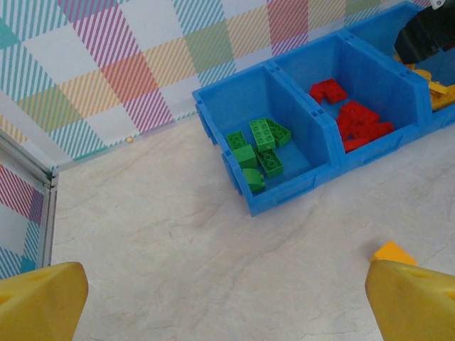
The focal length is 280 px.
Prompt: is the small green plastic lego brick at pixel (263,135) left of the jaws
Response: No.

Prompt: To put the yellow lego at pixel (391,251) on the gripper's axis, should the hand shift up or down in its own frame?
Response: Down.

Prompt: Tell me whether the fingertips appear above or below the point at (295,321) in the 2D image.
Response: Above.

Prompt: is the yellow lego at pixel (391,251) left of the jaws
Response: No.

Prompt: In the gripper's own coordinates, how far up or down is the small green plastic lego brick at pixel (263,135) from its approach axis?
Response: 8.9cm down.

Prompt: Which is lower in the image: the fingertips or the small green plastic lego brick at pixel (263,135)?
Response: The fingertips.

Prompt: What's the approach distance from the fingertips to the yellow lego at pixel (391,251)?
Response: 20.5cm.

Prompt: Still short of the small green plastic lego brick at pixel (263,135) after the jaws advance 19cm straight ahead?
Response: Yes.

